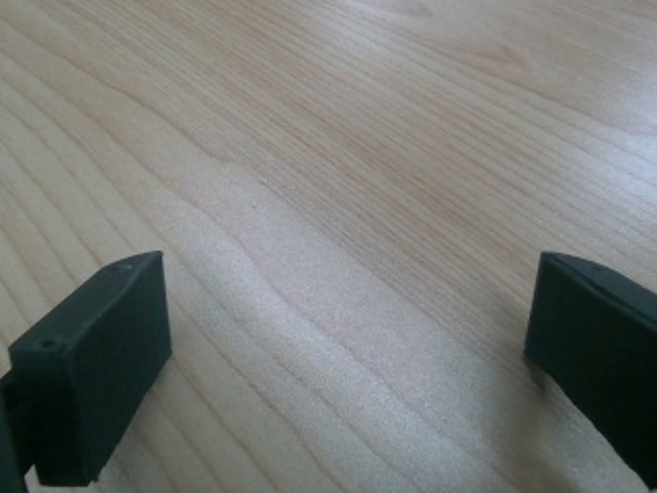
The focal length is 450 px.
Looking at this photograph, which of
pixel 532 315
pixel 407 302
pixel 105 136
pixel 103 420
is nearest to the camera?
pixel 103 420

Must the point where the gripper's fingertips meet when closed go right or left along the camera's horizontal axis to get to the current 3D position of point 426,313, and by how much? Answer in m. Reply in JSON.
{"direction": "right", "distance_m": 0.018}

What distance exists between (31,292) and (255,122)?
0.075 metres

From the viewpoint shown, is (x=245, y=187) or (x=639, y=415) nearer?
(x=639, y=415)

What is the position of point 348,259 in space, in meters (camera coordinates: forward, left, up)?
(0.111, -0.005, -0.003)

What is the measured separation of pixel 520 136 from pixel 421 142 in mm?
29

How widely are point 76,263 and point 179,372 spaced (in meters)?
0.040

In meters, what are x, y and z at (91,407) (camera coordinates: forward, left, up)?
(0.060, 0.033, -0.022)

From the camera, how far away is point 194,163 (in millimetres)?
124

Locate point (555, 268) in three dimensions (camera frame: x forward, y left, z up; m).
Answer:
(0.081, -0.040, -0.004)

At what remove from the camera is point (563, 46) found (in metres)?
0.153

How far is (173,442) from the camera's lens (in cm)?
8.9

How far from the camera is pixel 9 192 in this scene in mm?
118

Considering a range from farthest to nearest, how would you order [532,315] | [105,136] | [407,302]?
[105,136] → [407,302] → [532,315]

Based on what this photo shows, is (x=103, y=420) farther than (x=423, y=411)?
No

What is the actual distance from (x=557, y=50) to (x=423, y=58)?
0.150 ft

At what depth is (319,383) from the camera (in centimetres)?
9.6

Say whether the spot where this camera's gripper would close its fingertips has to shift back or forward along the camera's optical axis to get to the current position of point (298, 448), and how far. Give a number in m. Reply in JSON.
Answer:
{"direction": "back", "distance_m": 0.023}

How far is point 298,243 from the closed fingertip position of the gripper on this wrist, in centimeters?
1.4

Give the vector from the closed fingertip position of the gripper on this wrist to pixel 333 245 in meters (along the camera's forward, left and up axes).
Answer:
(0.000, 0.003, 0.007)

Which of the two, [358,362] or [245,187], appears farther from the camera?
[245,187]

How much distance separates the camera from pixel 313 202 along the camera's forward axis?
0.390 feet

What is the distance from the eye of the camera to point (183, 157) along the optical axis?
12.5 cm

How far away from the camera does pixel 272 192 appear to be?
0.120 meters

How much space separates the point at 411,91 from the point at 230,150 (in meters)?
0.060

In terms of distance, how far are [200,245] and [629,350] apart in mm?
90

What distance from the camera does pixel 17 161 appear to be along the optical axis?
12.3cm
